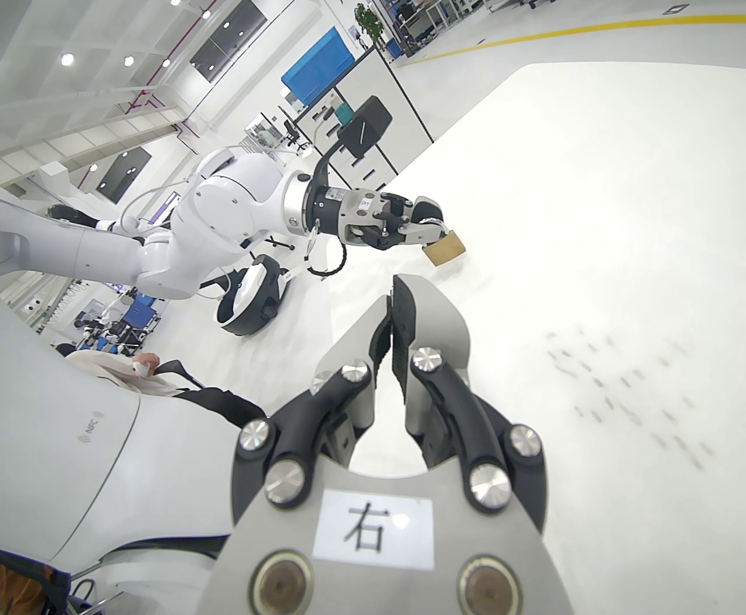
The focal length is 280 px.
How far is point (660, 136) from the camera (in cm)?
26.5
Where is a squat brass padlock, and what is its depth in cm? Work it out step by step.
Position in the image: (445, 247)
Edges: (429, 259), (459, 240)
Apparent span = sqrt((459 - 429)**2 + (259 - 240)**2) = 36 px
Physical span ~ 4.4 cm
Distance from the camera = focal length * physical span / apparent span = 280 * 4.4 / 36 = 34.2 cm
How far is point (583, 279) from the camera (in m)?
0.24
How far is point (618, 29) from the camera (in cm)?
174.5
